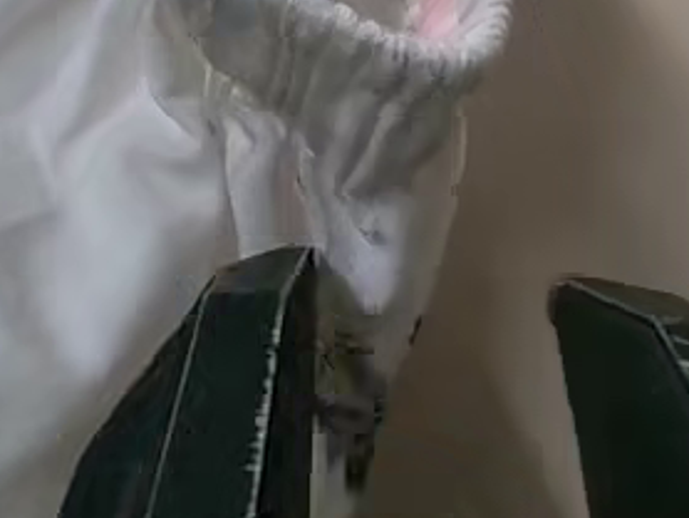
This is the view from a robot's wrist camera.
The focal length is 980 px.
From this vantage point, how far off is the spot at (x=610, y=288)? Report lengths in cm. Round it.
around 9 centimeters
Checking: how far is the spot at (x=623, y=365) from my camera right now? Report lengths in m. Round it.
around 0.08 meters
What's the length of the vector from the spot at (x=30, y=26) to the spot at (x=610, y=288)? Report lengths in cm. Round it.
around 11 centimeters
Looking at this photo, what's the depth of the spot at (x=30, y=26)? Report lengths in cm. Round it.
around 16 centimeters
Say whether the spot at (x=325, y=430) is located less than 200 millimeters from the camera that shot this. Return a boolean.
true
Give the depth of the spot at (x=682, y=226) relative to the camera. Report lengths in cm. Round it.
around 12 centimeters
